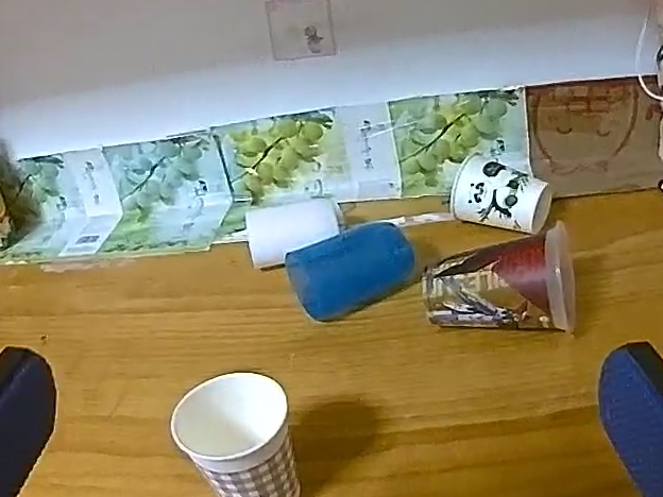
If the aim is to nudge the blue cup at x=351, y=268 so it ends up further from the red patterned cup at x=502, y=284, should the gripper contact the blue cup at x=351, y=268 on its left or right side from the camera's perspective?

right

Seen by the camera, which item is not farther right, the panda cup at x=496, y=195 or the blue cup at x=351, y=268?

the blue cup

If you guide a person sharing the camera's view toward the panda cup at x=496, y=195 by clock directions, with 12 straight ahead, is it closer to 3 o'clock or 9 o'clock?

3 o'clock

